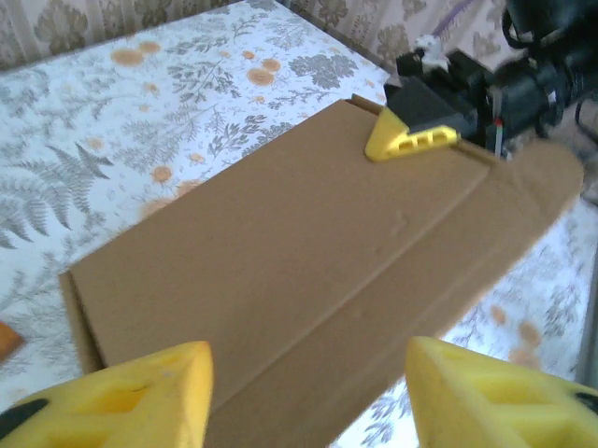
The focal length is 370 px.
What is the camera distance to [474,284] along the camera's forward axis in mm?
190

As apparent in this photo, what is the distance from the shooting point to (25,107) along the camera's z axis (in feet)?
1.30

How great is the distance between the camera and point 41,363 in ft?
0.88

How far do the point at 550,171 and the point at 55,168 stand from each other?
0.43 metres

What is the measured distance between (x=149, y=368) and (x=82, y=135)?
0.40 m

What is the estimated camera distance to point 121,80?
0.46 meters

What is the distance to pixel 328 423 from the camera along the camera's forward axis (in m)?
0.16

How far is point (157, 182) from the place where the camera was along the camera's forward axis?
38.6 centimetres

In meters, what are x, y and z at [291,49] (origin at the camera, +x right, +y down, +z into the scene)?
(-0.019, -0.291, 0.604)

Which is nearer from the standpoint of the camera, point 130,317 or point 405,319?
point 405,319

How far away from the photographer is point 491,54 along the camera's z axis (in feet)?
1.91

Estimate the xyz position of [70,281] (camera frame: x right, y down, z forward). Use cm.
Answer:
(-16.6, 4.1, 25.9)

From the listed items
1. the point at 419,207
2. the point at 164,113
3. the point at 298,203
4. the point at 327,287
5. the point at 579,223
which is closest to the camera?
the point at 327,287

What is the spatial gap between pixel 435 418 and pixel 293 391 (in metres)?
0.11

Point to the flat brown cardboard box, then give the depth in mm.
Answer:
(281, 253), 231 mm

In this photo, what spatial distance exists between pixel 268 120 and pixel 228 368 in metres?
0.37

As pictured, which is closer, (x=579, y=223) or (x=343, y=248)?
(x=343, y=248)

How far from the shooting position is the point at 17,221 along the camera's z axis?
0.32 m
